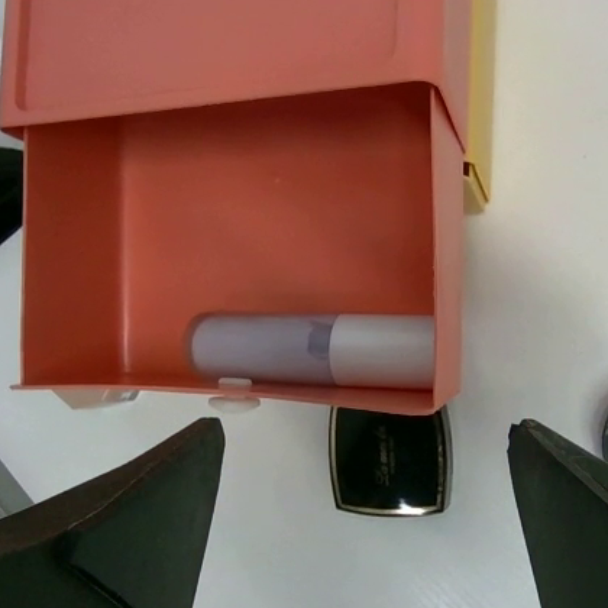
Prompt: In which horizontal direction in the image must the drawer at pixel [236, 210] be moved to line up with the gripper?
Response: Right

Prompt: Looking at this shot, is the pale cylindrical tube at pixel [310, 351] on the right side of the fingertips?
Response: No

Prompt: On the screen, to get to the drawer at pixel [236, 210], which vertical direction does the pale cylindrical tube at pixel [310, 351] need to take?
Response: Up

